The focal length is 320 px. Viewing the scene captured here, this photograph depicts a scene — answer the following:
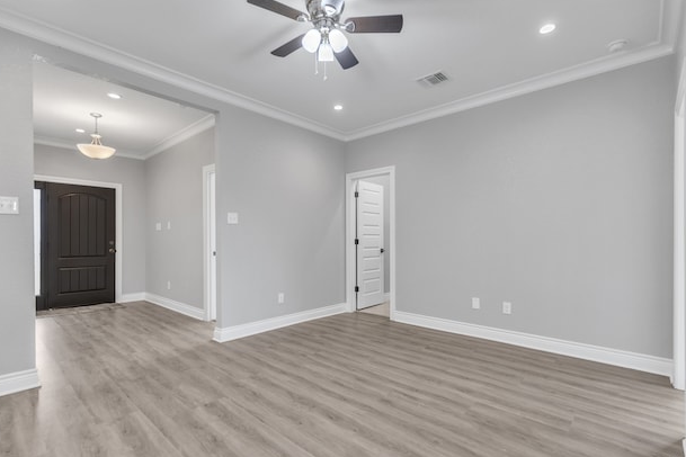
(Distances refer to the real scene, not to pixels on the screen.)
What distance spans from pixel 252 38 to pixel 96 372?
10.6 ft

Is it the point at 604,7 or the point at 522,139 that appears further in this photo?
the point at 522,139

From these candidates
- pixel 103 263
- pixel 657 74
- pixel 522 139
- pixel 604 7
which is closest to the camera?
pixel 604 7

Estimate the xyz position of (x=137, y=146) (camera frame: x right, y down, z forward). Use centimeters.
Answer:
(-382, -152, 607)

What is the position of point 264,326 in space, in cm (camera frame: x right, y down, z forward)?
(-102, 127, 416)

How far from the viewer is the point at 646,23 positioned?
2.54m

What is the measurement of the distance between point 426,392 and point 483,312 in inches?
66.6

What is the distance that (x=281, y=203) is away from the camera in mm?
4483

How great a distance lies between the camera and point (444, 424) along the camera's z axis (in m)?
2.06

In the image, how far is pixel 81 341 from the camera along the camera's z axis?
3766mm

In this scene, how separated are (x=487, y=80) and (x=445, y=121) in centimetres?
80

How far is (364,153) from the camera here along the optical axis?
203 inches

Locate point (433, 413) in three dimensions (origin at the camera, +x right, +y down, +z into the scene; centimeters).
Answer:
(61, 126, 219)

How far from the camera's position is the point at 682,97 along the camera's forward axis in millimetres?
2248

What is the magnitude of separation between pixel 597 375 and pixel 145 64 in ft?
16.4

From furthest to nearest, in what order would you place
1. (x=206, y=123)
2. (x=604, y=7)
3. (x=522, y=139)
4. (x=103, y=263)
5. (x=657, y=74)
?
(x=103, y=263), (x=206, y=123), (x=522, y=139), (x=657, y=74), (x=604, y=7)

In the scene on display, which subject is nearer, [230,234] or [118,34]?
[118,34]

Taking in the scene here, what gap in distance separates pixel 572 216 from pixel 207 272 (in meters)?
4.58

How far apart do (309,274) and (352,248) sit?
92cm

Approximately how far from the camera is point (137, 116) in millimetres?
4568

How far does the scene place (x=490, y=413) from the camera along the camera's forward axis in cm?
218

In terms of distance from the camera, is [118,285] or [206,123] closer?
[206,123]

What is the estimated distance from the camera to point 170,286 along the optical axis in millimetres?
5598
